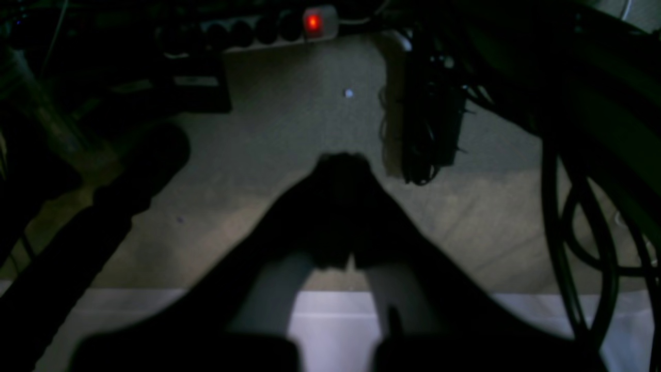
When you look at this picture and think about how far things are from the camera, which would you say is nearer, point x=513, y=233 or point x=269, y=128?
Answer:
point x=269, y=128
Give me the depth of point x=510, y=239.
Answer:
85.8cm
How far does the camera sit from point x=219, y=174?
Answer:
78.0cm
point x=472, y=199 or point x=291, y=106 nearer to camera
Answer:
point x=291, y=106
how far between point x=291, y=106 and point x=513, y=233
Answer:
74.2cm
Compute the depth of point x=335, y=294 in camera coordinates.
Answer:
97.7cm
